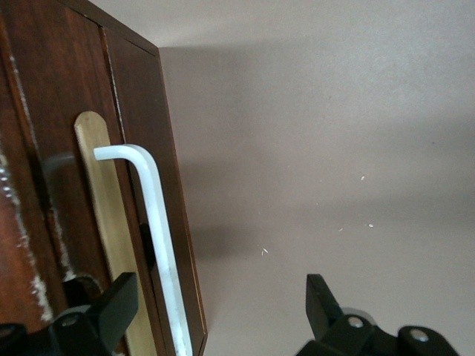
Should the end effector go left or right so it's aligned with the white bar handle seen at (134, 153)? Left
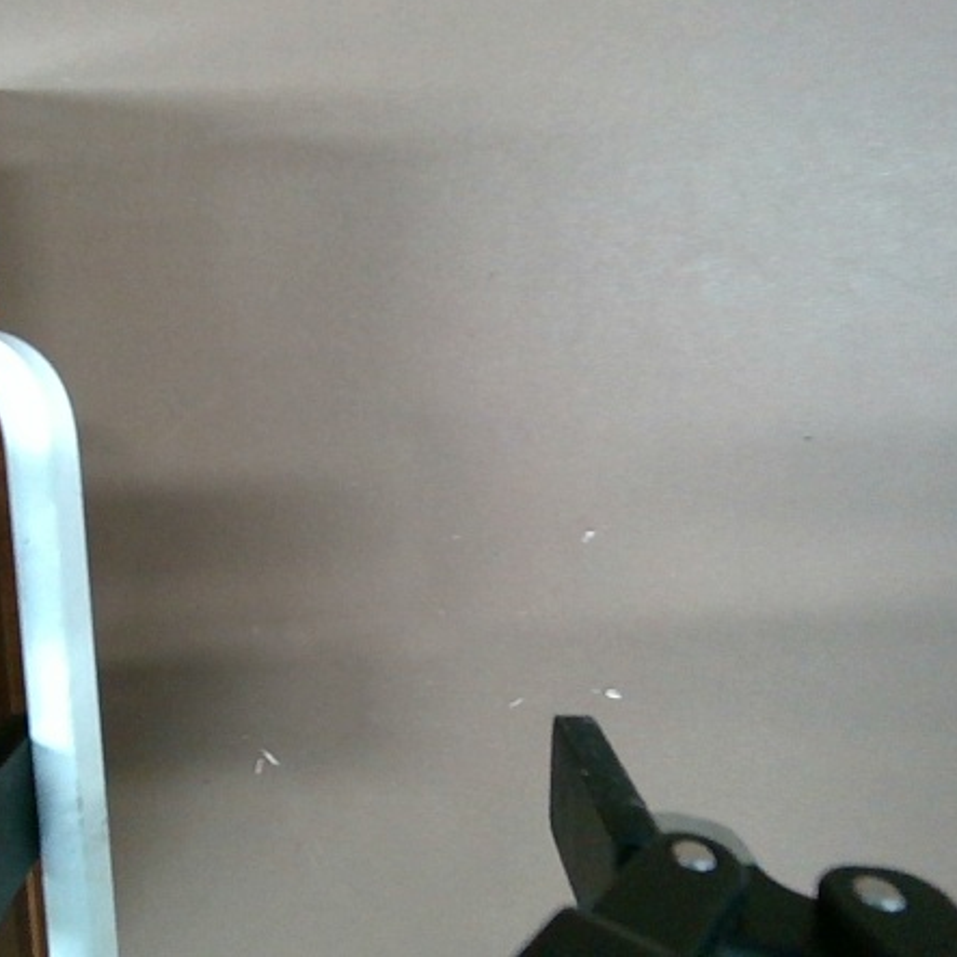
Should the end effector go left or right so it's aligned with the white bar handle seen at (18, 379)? Left
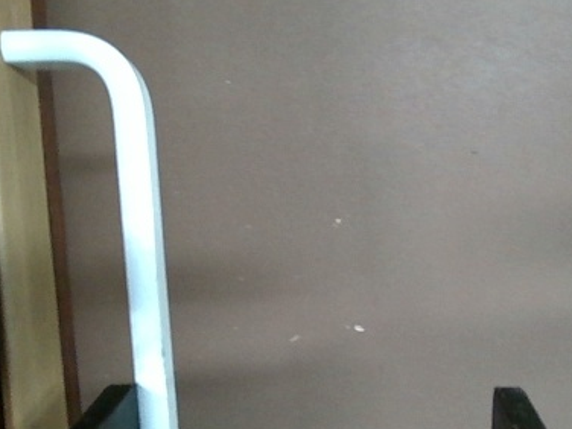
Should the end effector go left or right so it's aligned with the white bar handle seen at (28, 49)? Left
